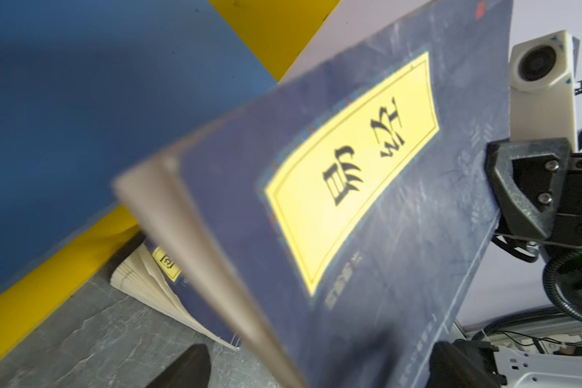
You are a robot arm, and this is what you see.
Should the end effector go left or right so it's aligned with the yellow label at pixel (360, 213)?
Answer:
right
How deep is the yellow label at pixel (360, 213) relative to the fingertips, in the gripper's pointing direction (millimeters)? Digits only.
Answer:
6
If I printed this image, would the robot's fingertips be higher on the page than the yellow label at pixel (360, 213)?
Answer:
no
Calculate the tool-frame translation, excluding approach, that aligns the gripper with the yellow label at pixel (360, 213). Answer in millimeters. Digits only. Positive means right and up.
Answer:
[14, 55]
